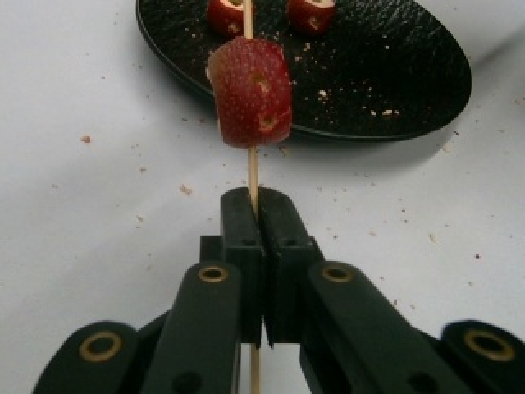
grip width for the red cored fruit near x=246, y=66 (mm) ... 18
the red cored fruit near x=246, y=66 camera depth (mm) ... 80
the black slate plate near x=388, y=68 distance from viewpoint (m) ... 0.227
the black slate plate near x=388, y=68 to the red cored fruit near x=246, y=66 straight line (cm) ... 18.7
